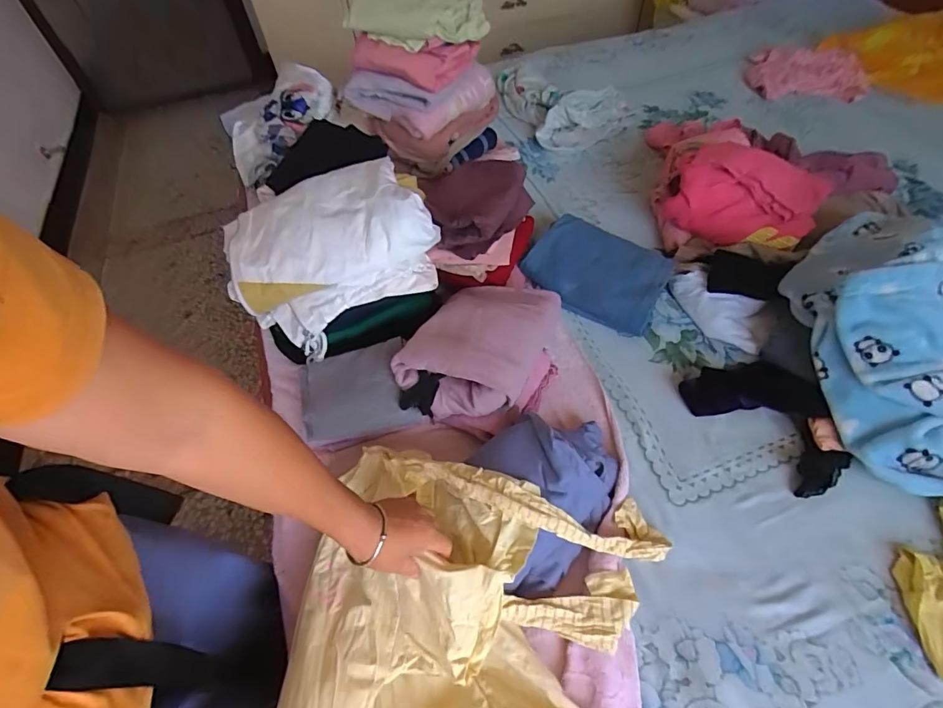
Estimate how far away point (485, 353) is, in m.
0.711
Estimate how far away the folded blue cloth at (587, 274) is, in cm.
90.9
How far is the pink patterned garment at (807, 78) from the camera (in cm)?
144.4
